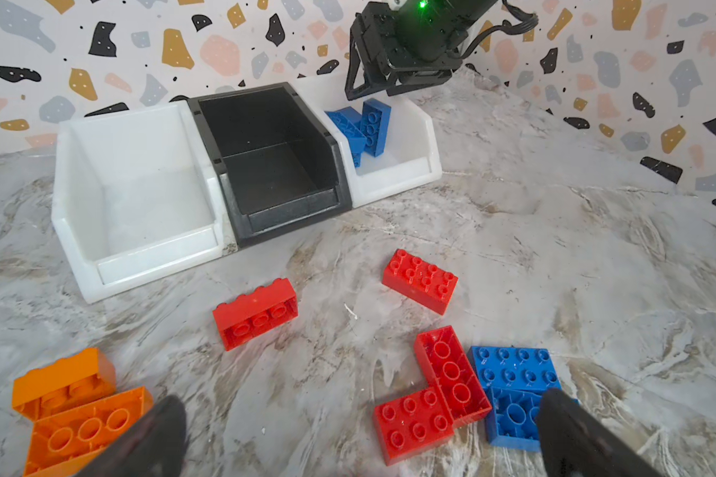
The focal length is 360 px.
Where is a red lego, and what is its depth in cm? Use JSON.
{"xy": [262, 309], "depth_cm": 28.4}
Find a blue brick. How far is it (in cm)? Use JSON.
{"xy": [510, 422], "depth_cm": 25.1}
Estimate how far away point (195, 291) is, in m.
0.325
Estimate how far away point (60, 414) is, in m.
0.232
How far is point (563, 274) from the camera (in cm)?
37.0
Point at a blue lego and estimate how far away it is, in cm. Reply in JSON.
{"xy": [520, 369], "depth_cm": 28.0}
